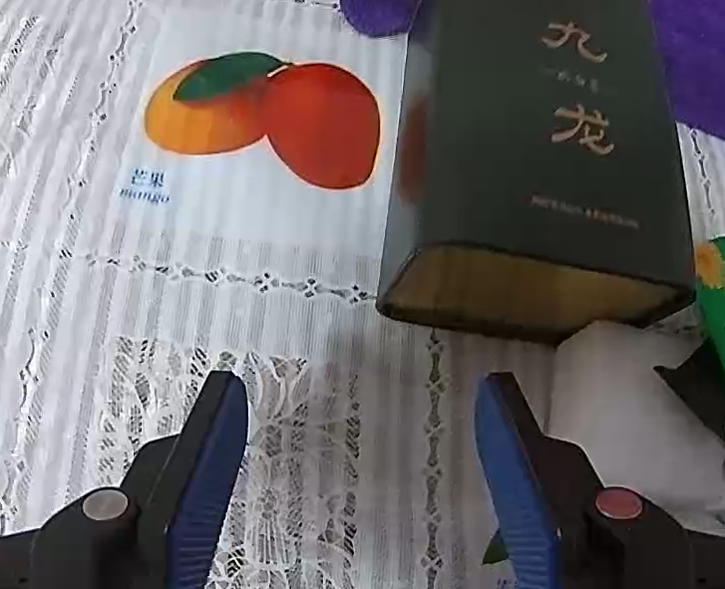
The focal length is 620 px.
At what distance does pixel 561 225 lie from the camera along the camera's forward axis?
0.138m

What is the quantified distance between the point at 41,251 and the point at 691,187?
24.9 cm

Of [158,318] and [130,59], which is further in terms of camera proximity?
[130,59]

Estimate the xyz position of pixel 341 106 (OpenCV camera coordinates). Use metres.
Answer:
(-0.007, -0.067, 0.210)

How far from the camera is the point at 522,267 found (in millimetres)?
140

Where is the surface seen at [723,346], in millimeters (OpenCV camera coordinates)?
(108, 18, 161)

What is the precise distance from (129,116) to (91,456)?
114mm

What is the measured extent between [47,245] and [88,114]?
50mm

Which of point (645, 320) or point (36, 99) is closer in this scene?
point (645, 320)

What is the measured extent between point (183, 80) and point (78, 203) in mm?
59

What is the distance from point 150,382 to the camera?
16.9 centimetres

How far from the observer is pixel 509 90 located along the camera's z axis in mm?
148

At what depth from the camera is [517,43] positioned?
6.08 inches

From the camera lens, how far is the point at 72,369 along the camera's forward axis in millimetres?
165

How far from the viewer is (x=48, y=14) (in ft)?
0.659

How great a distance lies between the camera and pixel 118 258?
0.178 metres

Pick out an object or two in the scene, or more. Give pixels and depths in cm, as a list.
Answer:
- dark green tin (542, 139): 14.5 cm

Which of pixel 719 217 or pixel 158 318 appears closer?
pixel 158 318
